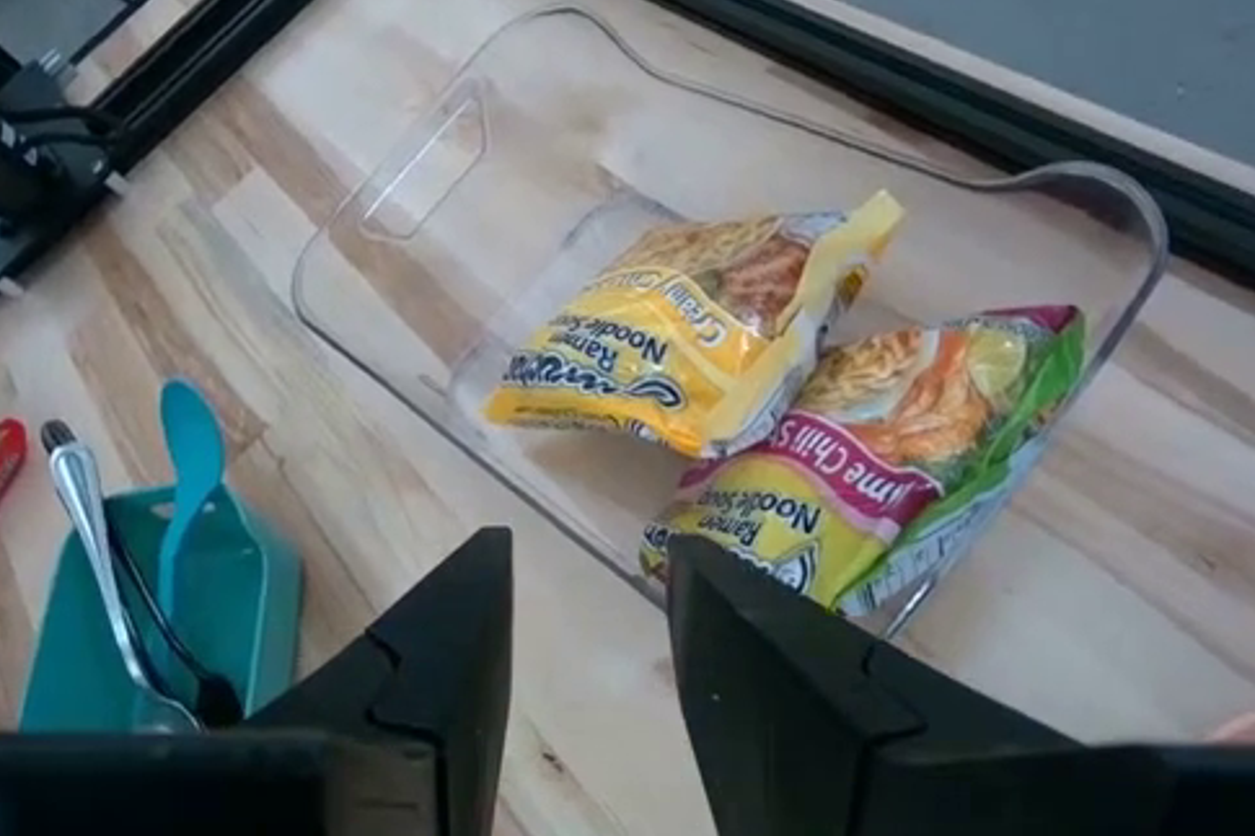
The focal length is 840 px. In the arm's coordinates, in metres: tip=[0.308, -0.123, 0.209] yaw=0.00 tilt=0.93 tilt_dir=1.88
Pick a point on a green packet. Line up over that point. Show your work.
Green packet: pixel (938, 537)
Going straight down, the gripper lands at: (789, 764)
Gap right in the image ≈ 0.053 m
Gap up in the image ≈ 0.040 m
Image right, in the arm's axes = (cos(yaw), sin(yaw)) = (cos(0.00), sin(0.00)) = (1.000, 0.000)
Image up, in the arm's axes = (-sin(yaw), cos(yaw)) = (0.000, 1.000)
Move = gap right × image right + gap up × image up = 0.053 × (1.000, 0.000) + 0.040 × (0.000, 1.000) = (0.053, 0.040) m
Goal = tip + move = (0.308, -0.123) + (0.053, 0.040) = (0.361, -0.083) m
Length of the move = √(0.053² + 0.040²) = 0.066 m
Lined up already (within 0.02 m)? 0.066 ≥ 0.02, so no
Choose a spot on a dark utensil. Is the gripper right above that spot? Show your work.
Dark utensil: pixel (218, 702)
Going straight down, the gripper lands at: (789, 764)
Gap right in the image ≈ -0.236 m
Gap up in the image ≈ 0.034 m
Image right, in the arm's axes = (cos(yaw), sin(yaw)) = (cos(0.00), sin(0.00)) = (1.000, 0.000)
Image up, in the arm's axes = (-sin(yaw), cos(yaw)) = (0.000, 1.000)
Move = gap right × image right + gap up × image up = -0.236 × (1.000, 0.000) + 0.034 × (0.000, 1.000) = (-0.236, 0.034) m
Goal = tip + move = (0.308, -0.123) + (-0.236, 0.034) = (0.072, -0.089) m
Length of the move = √((-0.236)² + 0.034²) = 0.238 m
Lined up (within 0.02 m)? 0.238 ≥ 0.02, so no
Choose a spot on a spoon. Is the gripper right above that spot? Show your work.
Spoon: pixel (190, 423)
Going straight down, the gripper lands at: (789, 764)
Gap right in the image ≈ -0.215 m
Gap up in the image ≈ 0.134 m
Image right, in the arm's axes = (cos(yaw), sin(yaw)) = (cos(0.00), sin(0.00)) = (1.000, 0.000)
Image up, in the arm's axes = (-sin(yaw), cos(yaw)) = (0.000, 1.000)
Move = gap right × image right + gap up × image up = -0.215 × (1.000, 0.000) + 0.134 × (0.000, 1.000) = (-0.215, 0.134) m
Goal = tip + move = (0.308, -0.123) + (-0.215, 0.134) = (0.093, 0.011) m
Length of the move = √((-0.215)² + 0.134²) = 0.253 m
Lined up (within 0.02 m)? 0.253 ≥ 0.02, so no
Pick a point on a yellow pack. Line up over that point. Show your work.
Yellow pack: pixel (666, 363)
Going straight down, the gripper lands at: (789, 764)
Gap right in the image ≈ -0.014 m
Gap up in the image ≈ 0.117 m
Image right, in the arm's axes = (cos(yaw), sin(yaw)) = (cos(0.00), sin(0.00)) = (1.000, 0.000)
Image up, in the arm's axes = (-sin(yaw), cos(yaw)) = (0.000, 1.000)
Move = gap right × image right + gap up × image up = -0.014 × (1.000, 0.000) + 0.117 × (0.000, 1.000) = (-0.014, 0.117) m
Goal = tip + move = (0.308, -0.123) + (-0.014, 0.117) = (0.294, -0.006) m
Length of the move = √((-0.014)² + 0.117²) = 0.118 m
Lined up already (within 0.02 m)? 0.118 ≥ 0.02, so no
